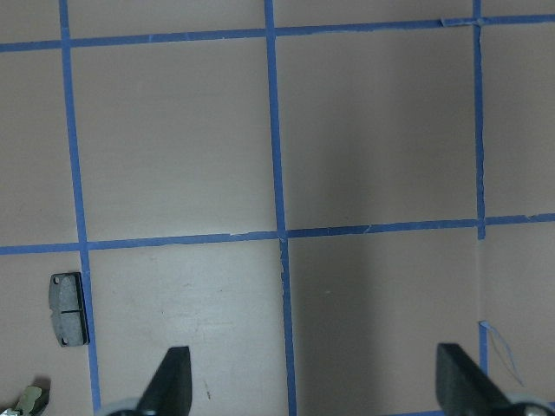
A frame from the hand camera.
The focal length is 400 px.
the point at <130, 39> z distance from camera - 469 millimetres
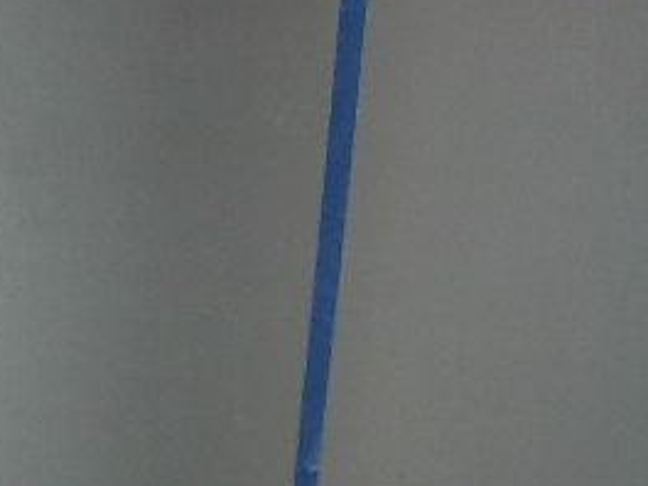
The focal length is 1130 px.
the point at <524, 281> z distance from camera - 446 millimetres
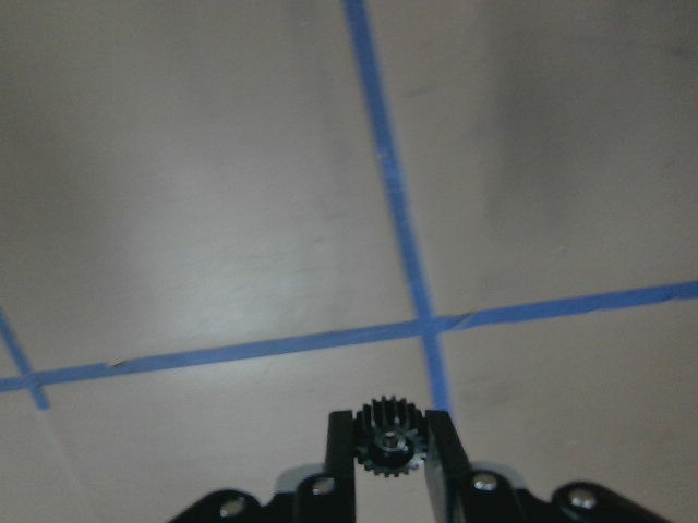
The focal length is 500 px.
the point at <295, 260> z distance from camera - 266 millimetres
